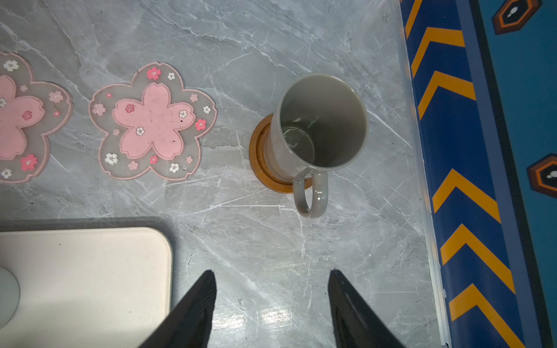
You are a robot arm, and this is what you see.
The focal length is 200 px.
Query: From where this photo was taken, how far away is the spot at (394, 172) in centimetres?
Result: 30.3
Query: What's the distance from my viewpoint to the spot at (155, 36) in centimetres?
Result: 27.7
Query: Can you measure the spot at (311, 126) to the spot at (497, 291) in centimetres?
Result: 33.2
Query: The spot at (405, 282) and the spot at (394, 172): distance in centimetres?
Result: 14.9
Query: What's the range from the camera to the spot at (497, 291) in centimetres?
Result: 26.8
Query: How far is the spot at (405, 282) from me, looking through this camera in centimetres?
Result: 27.9
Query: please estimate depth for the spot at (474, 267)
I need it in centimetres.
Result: 29.4
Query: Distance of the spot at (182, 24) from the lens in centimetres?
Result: 28.5
